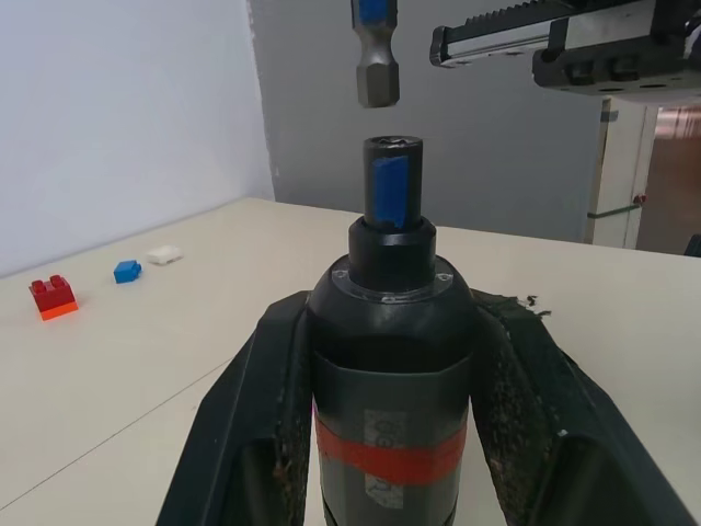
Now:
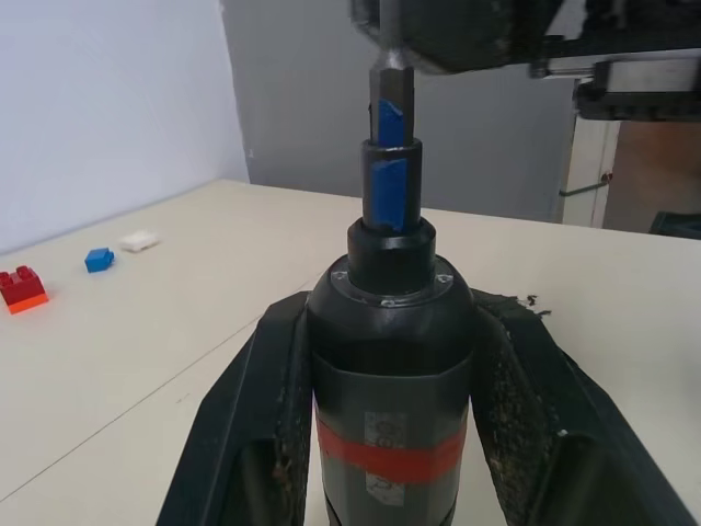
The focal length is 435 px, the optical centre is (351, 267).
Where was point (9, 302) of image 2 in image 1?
[41, 309]
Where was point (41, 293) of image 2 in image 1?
[71, 301]
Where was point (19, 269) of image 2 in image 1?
[52, 277]
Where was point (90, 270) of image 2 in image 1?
[118, 280]
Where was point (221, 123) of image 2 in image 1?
[249, 143]
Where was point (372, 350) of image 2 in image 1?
moved
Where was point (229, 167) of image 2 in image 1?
[255, 185]
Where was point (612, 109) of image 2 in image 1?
moved
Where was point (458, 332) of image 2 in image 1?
on the gripper
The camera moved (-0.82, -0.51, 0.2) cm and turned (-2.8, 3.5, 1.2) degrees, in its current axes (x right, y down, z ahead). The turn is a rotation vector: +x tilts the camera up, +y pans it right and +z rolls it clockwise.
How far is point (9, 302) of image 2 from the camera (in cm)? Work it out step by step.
Same point in image 1: (41, 309)
Lens distortion: small
With the camera's turn undone = (41, 309) rotated by (2.8, -3.5, -1.2) degrees = (1, 296)
Parallax in x = 1 - 9 = -8 px, too small to triangulate
Estimated depth: about 40.6 cm
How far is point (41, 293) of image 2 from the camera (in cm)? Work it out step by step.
Same point in image 1: (71, 301)
Lens distortion: small
With the camera's turn undone = (71, 301) rotated by (2.8, -3.5, -1.2) degrees = (33, 287)
Parallax in x = 33 - 41 = -8 px, too small to triangulate
Estimated depth: about 42.1 cm
